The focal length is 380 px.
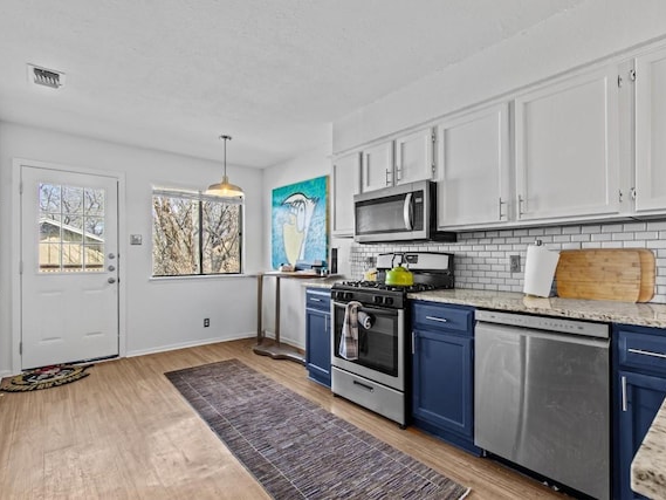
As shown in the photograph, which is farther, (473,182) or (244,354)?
(244,354)

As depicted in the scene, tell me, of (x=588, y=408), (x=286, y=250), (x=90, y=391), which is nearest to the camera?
(x=588, y=408)

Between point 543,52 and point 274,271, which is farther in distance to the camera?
point 274,271

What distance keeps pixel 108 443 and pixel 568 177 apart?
3154 mm

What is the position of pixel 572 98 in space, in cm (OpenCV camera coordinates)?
(131, -82, 208)

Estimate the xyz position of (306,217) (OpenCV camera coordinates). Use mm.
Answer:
(-331, -402, 4675)

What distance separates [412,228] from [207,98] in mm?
1970

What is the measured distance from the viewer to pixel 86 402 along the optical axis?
3.02 m

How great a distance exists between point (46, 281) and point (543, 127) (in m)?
4.53

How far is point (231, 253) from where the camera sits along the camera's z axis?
530cm

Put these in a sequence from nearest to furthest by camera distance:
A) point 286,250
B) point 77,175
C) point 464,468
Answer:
point 464,468 < point 77,175 < point 286,250

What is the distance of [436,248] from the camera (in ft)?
10.4

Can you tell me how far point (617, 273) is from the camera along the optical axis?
214 centimetres

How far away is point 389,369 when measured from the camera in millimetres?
2641

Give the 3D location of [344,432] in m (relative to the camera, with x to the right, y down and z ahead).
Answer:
(0.08, 1.20, 2.50)

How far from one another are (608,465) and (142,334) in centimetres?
439

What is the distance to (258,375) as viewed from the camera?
3.66 meters

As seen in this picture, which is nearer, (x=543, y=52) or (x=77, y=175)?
(x=543, y=52)

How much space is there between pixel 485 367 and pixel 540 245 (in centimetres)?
90

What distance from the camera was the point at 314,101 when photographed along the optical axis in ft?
10.5

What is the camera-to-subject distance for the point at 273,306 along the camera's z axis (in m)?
5.25

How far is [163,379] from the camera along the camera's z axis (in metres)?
3.54

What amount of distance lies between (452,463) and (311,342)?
64.3 inches
